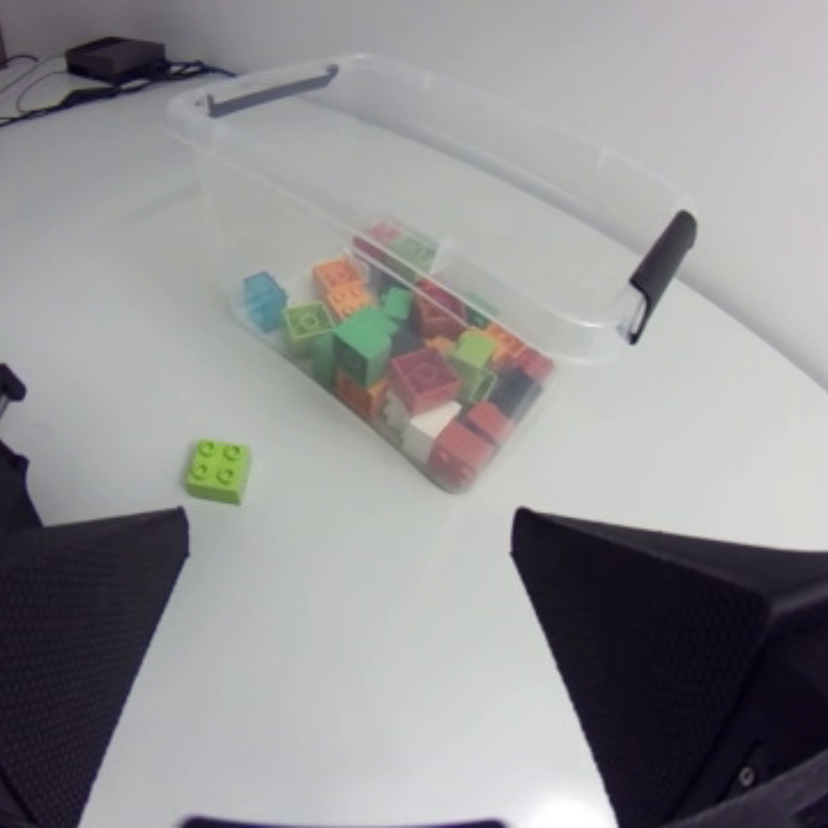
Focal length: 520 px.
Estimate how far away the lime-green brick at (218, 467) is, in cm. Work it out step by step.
True size ~ 3.6 cm
Edge pixels: (213, 500), (223, 441)
Size in pixels = sqrt((223 - 213)**2 + (500 - 441)**2) = 60 px
Distance = focal length * true size / size in pixels = 520 * 3.6 / 60 = 31.2 cm
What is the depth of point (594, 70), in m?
0.446
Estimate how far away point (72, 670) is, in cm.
5.7
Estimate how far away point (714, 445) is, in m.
0.361
